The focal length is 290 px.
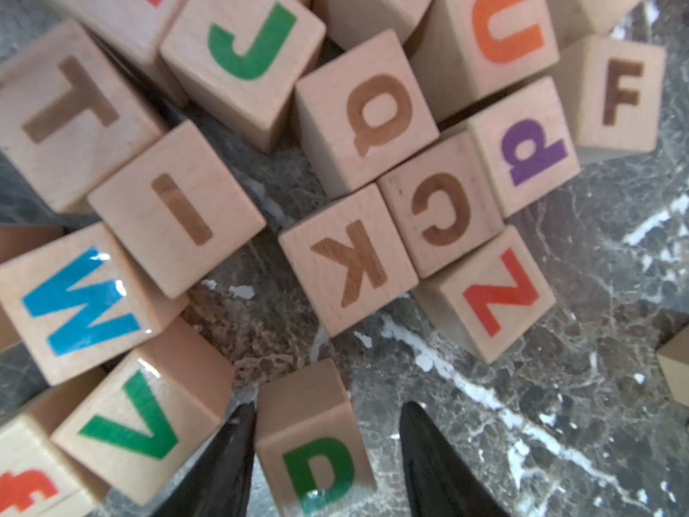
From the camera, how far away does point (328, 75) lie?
2.81 inches

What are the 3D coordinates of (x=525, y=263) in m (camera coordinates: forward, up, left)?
(0.092, -0.001, -0.054)

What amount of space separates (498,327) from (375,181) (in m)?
0.056

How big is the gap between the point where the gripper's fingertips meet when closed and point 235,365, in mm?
35

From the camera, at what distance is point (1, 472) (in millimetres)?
64

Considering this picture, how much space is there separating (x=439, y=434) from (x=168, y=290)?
0.078 meters

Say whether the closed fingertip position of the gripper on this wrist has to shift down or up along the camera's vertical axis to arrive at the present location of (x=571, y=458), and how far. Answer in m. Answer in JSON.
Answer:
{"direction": "down", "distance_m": 0.039}

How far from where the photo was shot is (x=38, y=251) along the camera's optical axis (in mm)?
61

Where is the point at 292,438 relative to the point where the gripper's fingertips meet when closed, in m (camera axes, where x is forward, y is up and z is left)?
(-0.018, 0.003, 0.007)

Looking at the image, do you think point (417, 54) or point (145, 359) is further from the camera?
point (417, 54)

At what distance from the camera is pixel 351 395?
0.115 metres

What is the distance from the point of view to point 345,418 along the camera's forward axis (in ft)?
0.267

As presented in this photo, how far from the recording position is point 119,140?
2.44 inches

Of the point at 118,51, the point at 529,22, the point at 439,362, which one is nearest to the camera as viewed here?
the point at 118,51

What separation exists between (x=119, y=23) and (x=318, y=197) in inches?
2.61

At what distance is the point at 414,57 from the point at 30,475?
6.02 inches

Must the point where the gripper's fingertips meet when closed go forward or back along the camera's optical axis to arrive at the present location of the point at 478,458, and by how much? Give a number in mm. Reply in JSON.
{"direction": "forward", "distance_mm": 37}

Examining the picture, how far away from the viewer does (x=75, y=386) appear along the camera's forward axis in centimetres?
7.8

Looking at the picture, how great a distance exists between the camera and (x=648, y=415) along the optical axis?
153 mm

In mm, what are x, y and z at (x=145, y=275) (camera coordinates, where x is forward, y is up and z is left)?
(72, -4, 52)

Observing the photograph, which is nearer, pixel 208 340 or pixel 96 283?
pixel 96 283

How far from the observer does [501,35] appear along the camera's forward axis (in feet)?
0.268

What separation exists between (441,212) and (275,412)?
0.073m

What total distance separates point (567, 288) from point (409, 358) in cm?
7.7

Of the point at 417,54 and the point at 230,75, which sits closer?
the point at 230,75

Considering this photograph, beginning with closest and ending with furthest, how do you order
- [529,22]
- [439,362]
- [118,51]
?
1. [118,51]
2. [529,22]
3. [439,362]

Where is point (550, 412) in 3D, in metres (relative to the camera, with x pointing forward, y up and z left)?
(0.140, -0.065, -0.092)
